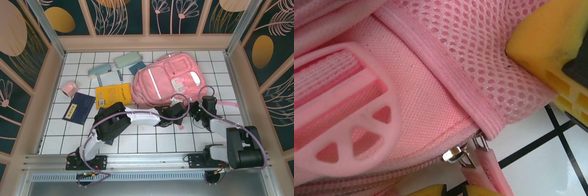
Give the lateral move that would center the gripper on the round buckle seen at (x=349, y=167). 2.5 centimetres left
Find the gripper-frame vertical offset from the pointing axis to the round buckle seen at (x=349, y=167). 4.0 centimetres up
